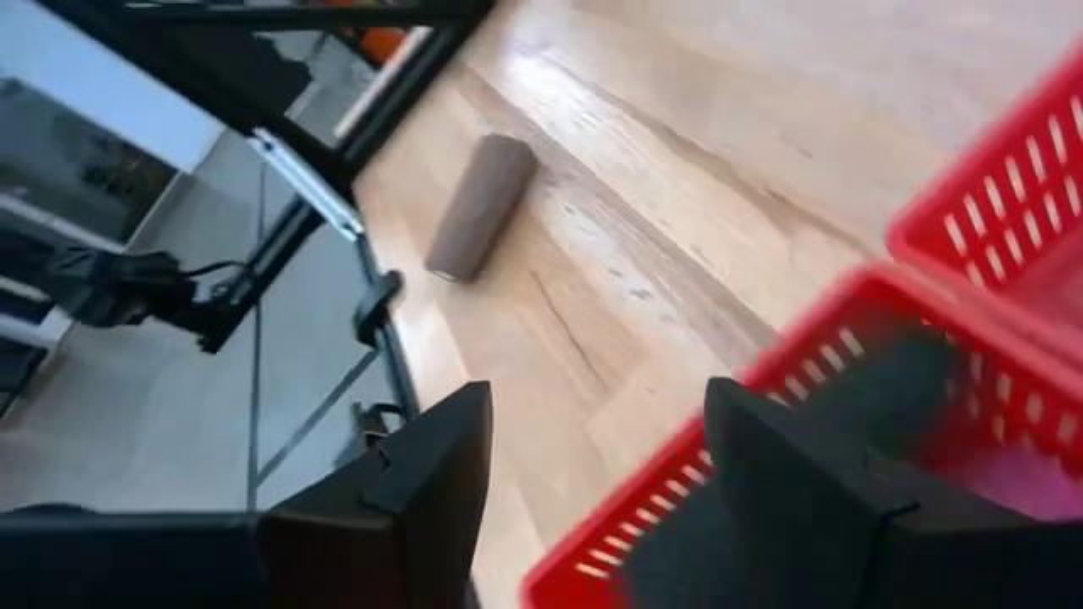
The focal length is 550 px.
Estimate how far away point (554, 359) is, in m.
0.30
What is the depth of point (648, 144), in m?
0.32
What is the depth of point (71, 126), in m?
4.04
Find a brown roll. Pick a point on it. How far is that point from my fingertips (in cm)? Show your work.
Where the fingertips would meet: at (597, 400), depth ~ 10.9 cm
Brown roll: at (501, 168), depth ~ 37.5 cm
Ahead = object depth - fingertip depth = 37.5 - 10.9 = 26.6 cm
Right of the fingertips ~ -4.0 cm
Down from the fingertips ~ -11.4 cm
Straight-line distance = sqrt(ahead**2 + right**2 + down**2) = sqrt(26.6**2 + (-4.0)**2 + (-11.4)**2) = 29.2 cm
